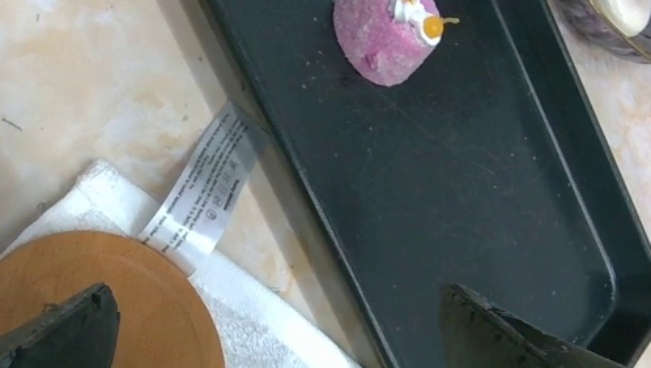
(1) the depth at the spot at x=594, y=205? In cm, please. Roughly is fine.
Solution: 40 centimetres
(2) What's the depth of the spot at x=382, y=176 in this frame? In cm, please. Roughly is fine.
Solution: 29 centimetres
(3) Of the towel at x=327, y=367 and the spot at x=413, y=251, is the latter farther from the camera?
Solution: Yes
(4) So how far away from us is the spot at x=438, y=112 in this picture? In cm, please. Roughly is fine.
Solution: 33 centimetres
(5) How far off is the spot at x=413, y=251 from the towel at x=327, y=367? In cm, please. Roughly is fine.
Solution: 8 centimetres
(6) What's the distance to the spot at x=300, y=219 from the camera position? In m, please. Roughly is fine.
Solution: 0.26 metres
